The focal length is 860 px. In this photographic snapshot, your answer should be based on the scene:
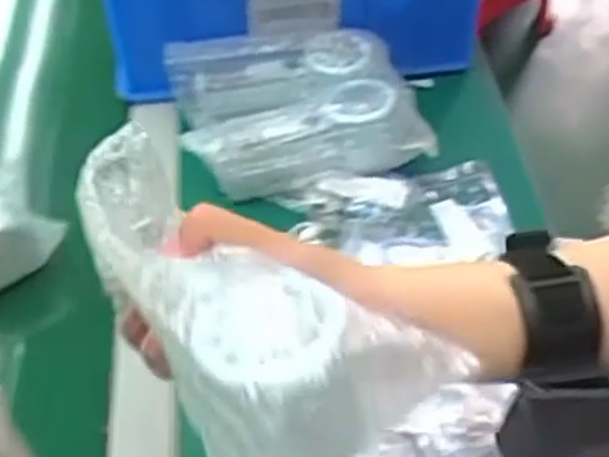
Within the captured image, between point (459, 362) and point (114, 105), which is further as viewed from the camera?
point (114, 105)

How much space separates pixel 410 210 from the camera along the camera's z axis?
690mm

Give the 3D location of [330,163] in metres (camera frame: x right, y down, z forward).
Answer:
(0.021, -0.052, 0.686)

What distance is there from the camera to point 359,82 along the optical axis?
0.708m

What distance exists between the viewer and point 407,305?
0.370 metres

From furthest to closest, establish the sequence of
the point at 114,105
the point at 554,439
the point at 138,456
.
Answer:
the point at 114,105, the point at 138,456, the point at 554,439

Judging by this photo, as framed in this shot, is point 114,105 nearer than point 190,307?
No

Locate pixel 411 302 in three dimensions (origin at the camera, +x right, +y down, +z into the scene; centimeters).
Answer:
(4.6, 3.2, 36.9)

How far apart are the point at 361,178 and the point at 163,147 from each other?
0.665ft

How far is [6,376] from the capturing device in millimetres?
622

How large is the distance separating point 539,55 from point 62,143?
1.477m

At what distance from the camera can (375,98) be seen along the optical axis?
0.684 meters

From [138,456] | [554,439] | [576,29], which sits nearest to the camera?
[554,439]

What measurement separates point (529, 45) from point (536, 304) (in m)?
1.961

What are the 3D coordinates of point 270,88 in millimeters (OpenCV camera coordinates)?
(-29, -119, 732)

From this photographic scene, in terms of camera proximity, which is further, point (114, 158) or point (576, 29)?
point (576, 29)

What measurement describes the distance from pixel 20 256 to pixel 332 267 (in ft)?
1.136

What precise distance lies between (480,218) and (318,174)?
0.135 meters

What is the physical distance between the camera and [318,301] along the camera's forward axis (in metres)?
0.317

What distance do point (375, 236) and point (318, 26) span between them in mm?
218

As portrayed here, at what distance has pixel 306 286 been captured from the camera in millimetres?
324

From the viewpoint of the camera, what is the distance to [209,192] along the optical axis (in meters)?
0.706

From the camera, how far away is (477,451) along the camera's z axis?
0.510 m
